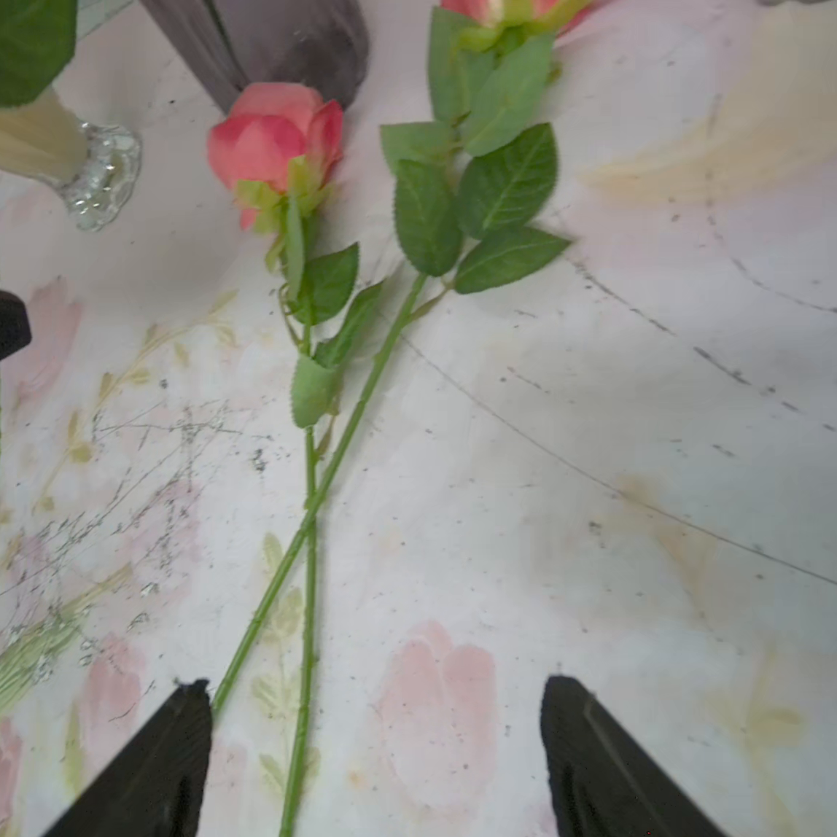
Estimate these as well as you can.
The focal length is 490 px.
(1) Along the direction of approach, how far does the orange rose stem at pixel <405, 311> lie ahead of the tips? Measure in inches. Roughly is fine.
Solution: 7 inches.
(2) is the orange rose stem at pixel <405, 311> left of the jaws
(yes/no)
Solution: No.
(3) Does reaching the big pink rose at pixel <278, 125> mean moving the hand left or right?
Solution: Left.
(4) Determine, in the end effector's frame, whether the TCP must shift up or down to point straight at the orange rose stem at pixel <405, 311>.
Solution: Up.
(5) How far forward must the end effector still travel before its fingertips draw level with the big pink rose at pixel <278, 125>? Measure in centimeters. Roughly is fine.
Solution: 23 centimeters.
